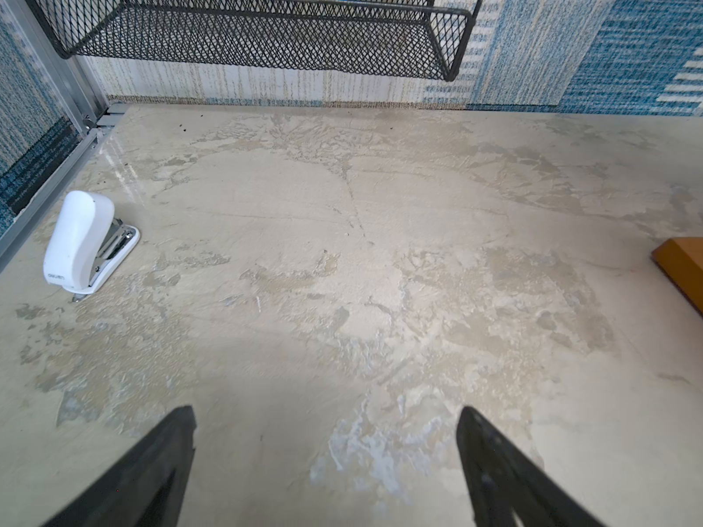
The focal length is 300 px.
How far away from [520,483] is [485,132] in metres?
0.350

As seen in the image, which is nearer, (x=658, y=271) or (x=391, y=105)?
(x=658, y=271)

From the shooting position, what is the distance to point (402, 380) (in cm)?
17.5

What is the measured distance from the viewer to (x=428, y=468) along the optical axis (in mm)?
152

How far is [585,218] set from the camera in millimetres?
276

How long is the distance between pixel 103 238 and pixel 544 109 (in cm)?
53.1

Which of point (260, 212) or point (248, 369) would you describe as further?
point (260, 212)

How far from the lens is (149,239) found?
215 mm

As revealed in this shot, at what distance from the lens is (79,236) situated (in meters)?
0.171

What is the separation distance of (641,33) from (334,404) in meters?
0.529

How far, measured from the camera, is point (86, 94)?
0.325 metres

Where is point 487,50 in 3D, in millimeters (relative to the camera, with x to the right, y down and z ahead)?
(159, -237, 358)

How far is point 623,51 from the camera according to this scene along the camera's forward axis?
38.9 cm

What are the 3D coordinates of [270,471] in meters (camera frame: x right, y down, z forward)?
(-0.040, 0.094, 0.142)

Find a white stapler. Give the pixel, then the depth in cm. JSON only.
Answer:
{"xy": [81, 241], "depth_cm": 17.1}

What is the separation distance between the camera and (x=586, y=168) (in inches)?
12.63

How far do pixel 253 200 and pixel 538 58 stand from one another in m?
0.386

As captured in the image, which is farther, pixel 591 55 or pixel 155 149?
pixel 591 55
